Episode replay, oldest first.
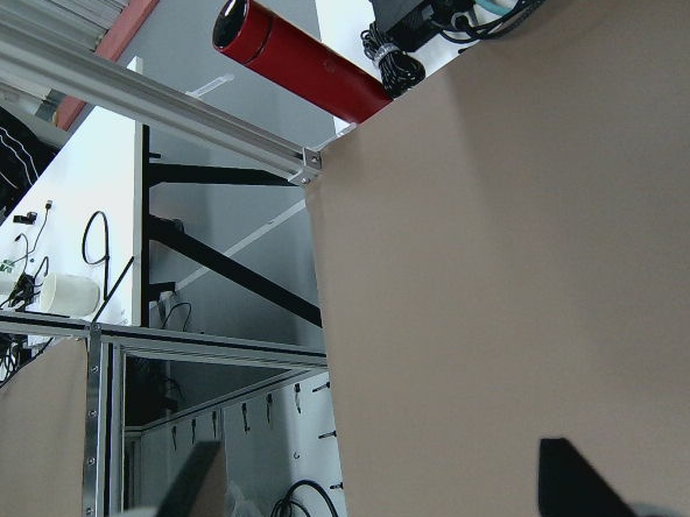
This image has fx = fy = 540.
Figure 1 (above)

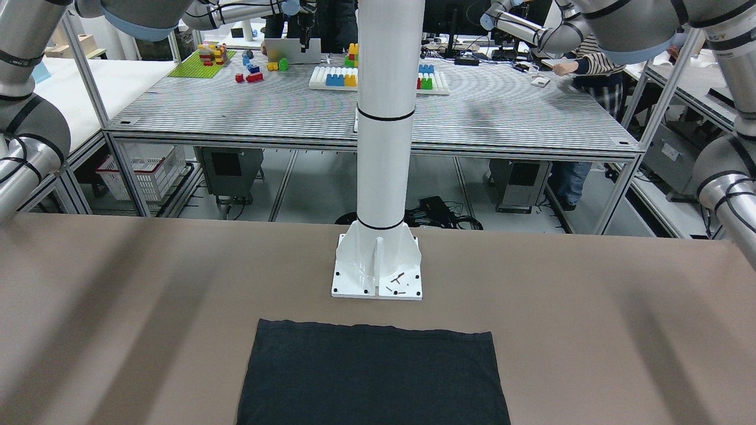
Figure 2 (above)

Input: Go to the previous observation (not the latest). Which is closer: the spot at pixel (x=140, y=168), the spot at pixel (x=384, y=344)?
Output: The spot at pixel (x=384, y=344).
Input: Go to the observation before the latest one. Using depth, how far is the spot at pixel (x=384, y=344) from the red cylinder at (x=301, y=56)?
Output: 33.4cm.
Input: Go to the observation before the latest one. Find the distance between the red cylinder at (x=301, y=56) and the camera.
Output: 60.8cm.
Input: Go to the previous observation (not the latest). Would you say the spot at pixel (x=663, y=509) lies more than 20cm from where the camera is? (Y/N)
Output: Y.
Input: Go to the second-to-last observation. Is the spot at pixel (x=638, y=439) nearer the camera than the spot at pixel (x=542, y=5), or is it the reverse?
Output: The spot at pixel (x=638, y=439).
